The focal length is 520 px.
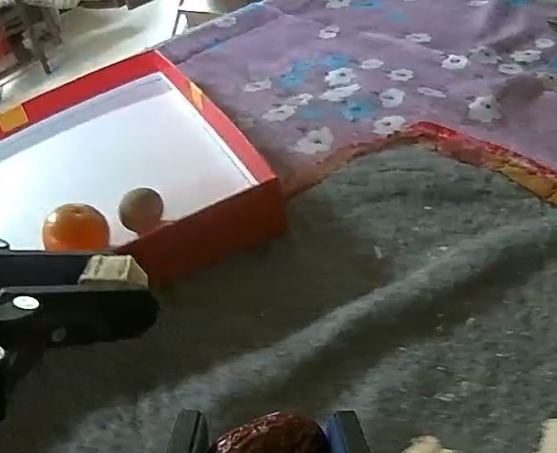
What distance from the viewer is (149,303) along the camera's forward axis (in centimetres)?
16.7

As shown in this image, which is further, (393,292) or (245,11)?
(245,11)

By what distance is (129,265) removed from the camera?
0.566 feet

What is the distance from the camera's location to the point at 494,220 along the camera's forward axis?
0.226 metres

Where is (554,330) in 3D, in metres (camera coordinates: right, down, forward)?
(0.108, 0.037, 0.179)

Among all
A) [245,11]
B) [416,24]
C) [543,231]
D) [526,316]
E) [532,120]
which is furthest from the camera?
[245,11]

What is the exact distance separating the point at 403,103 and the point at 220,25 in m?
0.241

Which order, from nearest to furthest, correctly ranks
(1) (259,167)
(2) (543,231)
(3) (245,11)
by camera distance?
(2) (543,231) < (1) (259,167) < (3) (245,11)

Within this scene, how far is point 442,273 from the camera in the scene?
20.5 centimetres

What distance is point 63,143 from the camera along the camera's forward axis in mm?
371

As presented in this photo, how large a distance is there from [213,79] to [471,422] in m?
0.333

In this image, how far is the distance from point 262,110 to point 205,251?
0.496 ft

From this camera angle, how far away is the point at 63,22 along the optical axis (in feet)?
12.434

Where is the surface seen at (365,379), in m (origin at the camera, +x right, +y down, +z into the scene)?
(0.032, 0.055, 0.182)

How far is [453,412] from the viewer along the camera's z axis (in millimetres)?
165

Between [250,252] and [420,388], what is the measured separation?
102mm

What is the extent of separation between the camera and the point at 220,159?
30.4cm

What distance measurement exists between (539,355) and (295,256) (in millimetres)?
114

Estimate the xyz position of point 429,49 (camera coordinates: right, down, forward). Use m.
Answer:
(0.118, -0.141, 0.384)

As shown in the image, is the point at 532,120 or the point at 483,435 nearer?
the point at 483,435

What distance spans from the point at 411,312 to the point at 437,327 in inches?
0.45

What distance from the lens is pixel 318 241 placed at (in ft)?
0.784

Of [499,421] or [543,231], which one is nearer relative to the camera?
[499,421]
